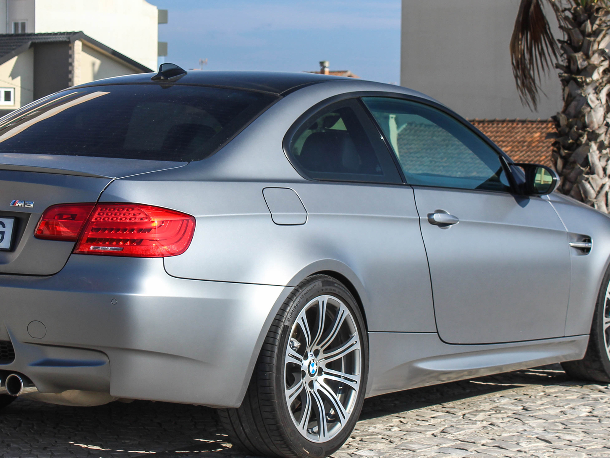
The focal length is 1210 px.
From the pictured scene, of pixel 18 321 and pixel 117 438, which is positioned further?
pixel 117 438

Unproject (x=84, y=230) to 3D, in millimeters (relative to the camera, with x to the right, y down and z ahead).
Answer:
(-825, 6, 4479)

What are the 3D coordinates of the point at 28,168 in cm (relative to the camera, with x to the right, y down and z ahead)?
(-108, -24, 465)

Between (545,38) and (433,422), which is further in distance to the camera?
(545,38)

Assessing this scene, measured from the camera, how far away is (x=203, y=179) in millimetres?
4737

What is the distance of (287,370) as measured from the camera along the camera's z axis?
4988mm

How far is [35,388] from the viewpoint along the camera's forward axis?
4.53 m

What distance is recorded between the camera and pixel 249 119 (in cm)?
518

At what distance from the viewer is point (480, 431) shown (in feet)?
19.2

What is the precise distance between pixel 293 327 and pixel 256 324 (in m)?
0.22

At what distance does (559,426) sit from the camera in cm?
602

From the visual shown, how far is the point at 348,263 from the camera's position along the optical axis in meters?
5.17

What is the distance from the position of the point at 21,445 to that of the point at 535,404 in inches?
112

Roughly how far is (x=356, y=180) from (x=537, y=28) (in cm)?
582

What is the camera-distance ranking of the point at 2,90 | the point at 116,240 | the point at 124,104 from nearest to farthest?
the point at 116,240 < the point at 124,104 < the point at 2,90

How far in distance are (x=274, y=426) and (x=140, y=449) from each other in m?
0.74

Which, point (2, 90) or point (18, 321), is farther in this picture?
point (2, 90)

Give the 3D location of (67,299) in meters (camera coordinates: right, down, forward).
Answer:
(-0.88, 0.26, 4.43)

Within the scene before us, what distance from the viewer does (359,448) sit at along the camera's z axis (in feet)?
17.8

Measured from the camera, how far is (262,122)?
5.18m

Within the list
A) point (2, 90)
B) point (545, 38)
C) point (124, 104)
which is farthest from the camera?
point (2, 90)

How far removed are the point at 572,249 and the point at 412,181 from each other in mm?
1386

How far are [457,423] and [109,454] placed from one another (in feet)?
5.97
